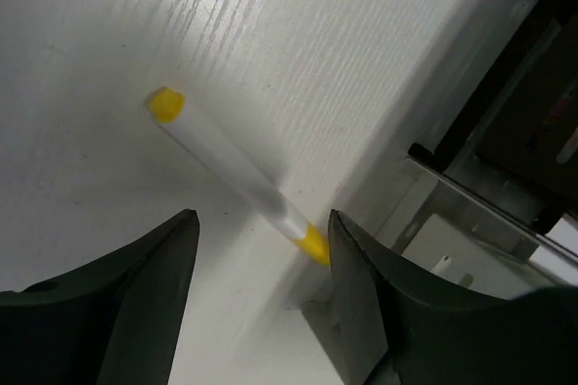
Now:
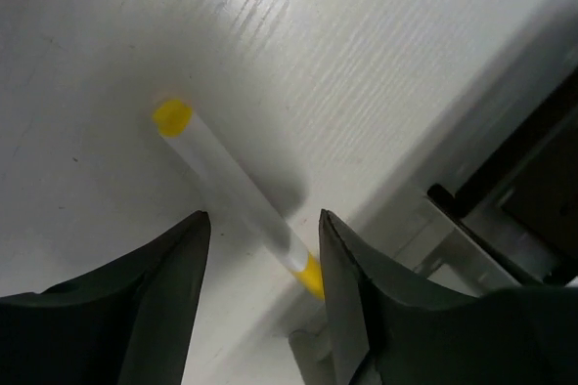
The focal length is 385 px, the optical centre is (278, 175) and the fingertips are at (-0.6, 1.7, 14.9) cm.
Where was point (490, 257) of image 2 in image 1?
[482, 205]
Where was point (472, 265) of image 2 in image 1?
[464, 214]
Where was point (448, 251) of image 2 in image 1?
[436, 202]
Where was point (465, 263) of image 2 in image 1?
[455, 212]
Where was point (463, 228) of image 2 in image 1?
[448, 180]
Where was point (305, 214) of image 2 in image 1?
[299, 184]
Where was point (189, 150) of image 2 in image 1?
[186, 134]
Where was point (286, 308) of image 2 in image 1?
[295, 279]
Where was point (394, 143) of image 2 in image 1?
[371, 108]
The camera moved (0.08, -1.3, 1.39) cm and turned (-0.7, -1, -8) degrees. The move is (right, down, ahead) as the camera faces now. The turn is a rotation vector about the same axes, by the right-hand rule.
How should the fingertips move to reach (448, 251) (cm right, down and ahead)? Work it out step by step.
In image 1: (436, 202)
Lens distortion: small
Corrected for the turn = (436, 202) rotated by (0.7, 1, 8) degrees = (439, 220)
Disparity in y = 220 - 251 = -31 px
Pixels from centre = 220 - 175 = 45 px
Depth = (focal length * move down - pixels from centre * move ahead) / disparity = (385 * (-1.3) - 45 * 1.39) / (-31) = (-500.5 - 62.55) / (-31) = -563.05 / (-31) = 18.2 cm
Right of the camera = (x - centre x) * depth / focal length = (448 - 278) * 18.2 / 385 = 8.0 cm
Down from the camera = (y - centre y) * depth / focal length = (251 - 175) * 18.2 / 385 = 3.6 cm
From the fingertips = (right, down, depth) - fingertips = (8.0, 3.6, 18.2) - (-0.6, 1.7, 14.9) = (8.6, 1.9, 3.3) cm
Would closing now pinch that exact spot? no
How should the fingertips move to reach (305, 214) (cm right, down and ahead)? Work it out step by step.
In image 1: (299, 184)
Lens distortion: small
Corrected for the turn = (299, 184) rotated by (0.7, 1, 8) degrees = (305, 183)
Disparity in y = 183 - 214 = -31 px
Pixels from centre = 183 - 175 = 8 px
Depth = (focal length * move down - pixels from centre * move ahead) / disparity = (385 * (-1.3) - 8 * 1.39) / (-31) = (-500.5 - 11.12) / (-31) = -511.62 / (-31) = 16.5 cm
Right of the camera = (x - centre x) * depth / focal length = (305 - 278) * 16.5 / 385 = 1.2 cm
Down from the camera = (y - centre y) * depth / focal length = (214 - 175) * 16.5 / 385 = 1.7 cm
From the fingertips = (right, down, depth) - fingertips = (1.2, 1.7, 16.5) - (-0.6, 1.7, 14.9) = (1.8, 0.0, 1.6) cm
Would closing now pinch that exact spot? maybe
